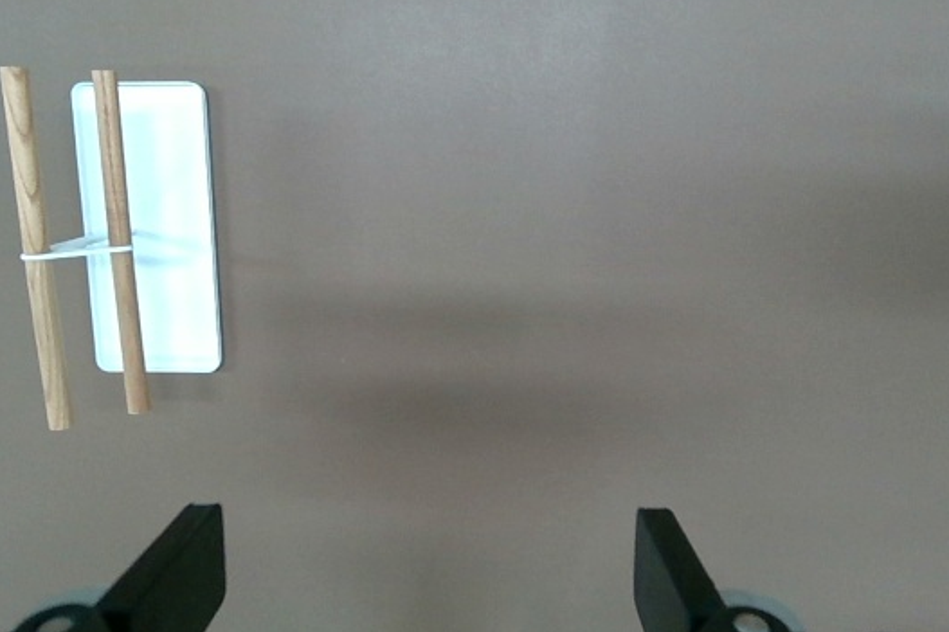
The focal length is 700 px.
<question>Left or right of the claw is the rack seen at (121, 234)? Return JSON.</question>
<answer>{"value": "left"}</answer>
<question>What's the depth of the rack seen at (121, 234) in this frame? Use m. Return JSON.</question>
<answer>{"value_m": 0.476}</answer>
